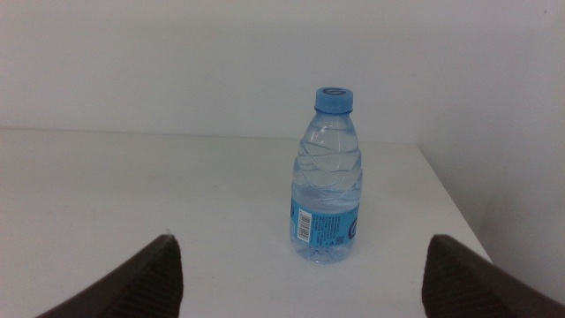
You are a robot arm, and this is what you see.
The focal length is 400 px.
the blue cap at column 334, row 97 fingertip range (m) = 0.227
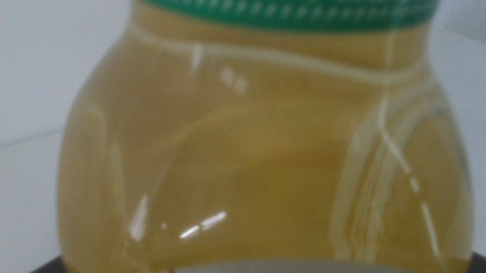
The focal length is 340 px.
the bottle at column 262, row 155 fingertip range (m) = 0.149
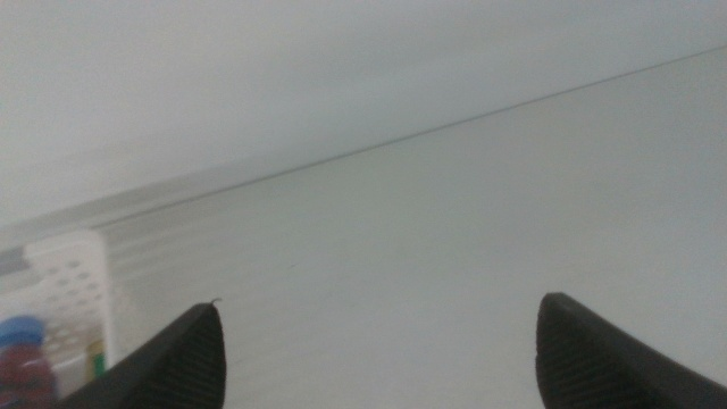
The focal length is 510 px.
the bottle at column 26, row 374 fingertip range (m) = 0.388
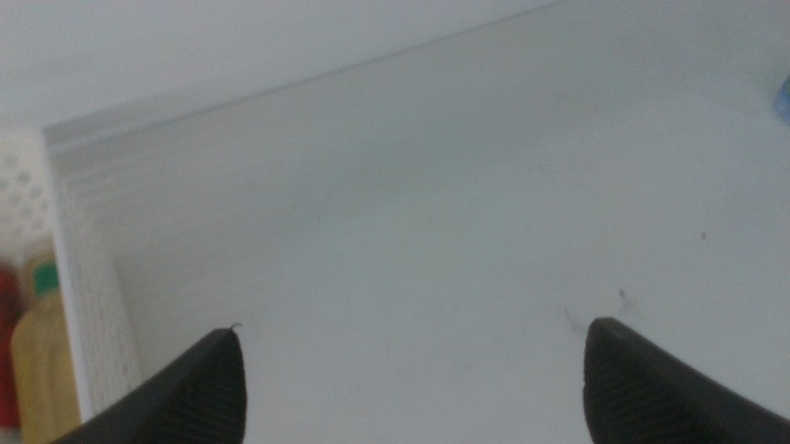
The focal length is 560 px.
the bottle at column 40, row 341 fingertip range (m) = 0.357
